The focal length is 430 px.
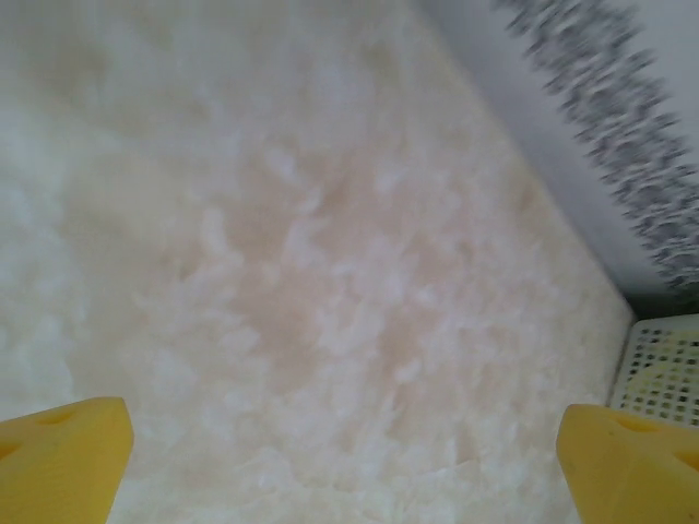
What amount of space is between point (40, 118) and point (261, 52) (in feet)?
0.377

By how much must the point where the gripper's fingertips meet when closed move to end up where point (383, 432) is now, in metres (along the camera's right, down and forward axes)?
(0.029, 0.084, 0.210)

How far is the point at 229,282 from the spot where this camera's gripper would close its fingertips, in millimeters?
154

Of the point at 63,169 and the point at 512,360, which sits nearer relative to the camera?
the point at 63,169

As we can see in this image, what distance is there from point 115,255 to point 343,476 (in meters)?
0.198

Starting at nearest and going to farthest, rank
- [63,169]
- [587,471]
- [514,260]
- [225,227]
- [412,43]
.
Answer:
1. [587,471]
2. [63,169]
3. [225,227]
4. [412,43]
5. [514,260]

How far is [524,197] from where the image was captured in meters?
0.391

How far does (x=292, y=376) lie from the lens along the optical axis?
0.847 feet

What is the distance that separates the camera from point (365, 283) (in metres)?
0.287

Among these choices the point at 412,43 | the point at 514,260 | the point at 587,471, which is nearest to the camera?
the point at 587,471

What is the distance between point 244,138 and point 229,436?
16.4 centimetres

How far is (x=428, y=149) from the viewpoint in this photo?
316mm

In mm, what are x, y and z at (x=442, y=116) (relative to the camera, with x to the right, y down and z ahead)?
(76, -113, 324)

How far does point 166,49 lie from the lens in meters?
0.209

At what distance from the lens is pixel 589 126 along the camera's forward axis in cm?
35.4

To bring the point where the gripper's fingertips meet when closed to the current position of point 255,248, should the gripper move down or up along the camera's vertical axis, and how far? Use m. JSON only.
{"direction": "up", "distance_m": 0.044}

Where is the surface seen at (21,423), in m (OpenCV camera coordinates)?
(-0.059, 0.029, 0.078)

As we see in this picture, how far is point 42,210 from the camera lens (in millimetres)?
183

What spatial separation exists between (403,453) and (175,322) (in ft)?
0.644

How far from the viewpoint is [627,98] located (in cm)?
31.7

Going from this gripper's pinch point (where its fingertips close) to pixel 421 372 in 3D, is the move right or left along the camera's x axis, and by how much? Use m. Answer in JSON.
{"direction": "right", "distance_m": 0.058}

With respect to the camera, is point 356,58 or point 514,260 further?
point 514,260

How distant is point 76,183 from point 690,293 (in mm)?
612

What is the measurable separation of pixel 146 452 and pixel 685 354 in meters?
0.530

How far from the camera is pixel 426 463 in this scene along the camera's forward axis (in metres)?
0.331

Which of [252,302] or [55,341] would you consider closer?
[55,341]

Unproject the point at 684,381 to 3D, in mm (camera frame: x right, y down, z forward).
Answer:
(359, 122, 446)
